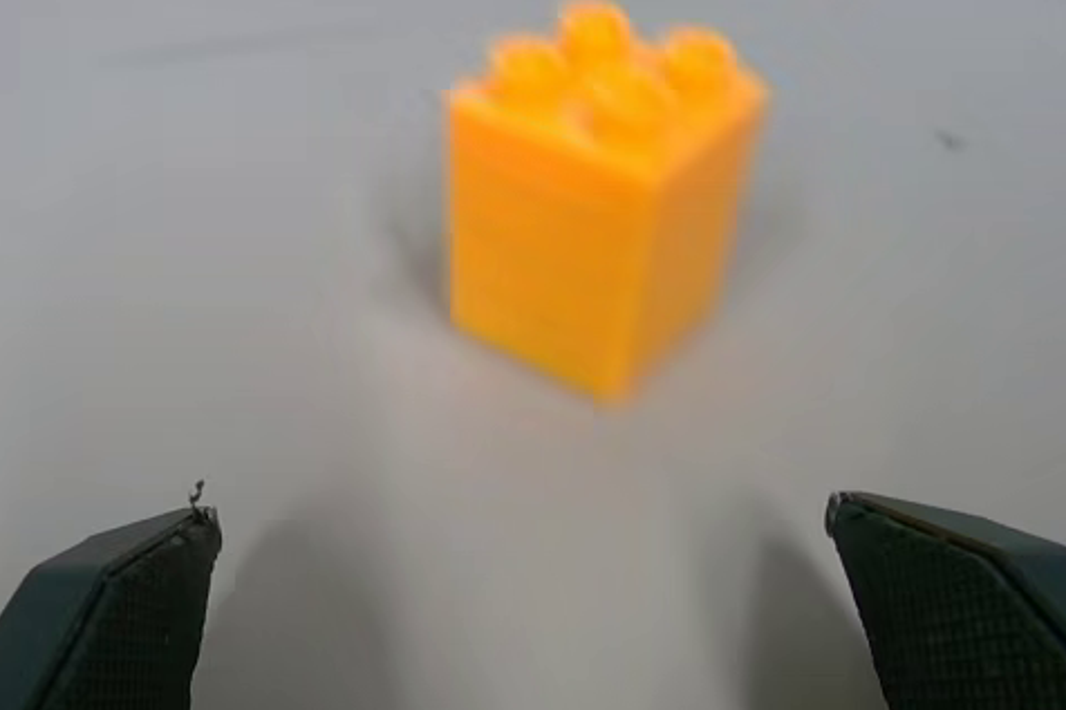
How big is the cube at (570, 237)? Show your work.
True size ~ 4.5 cm
Endpoints: (535, 369), (629, 23)
Apparent size = sqrt((629 - 535)**2 + (369 - 23)**2) = 359 px
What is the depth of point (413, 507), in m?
0.11
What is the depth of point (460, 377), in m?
0.13
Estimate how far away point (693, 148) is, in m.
0.10
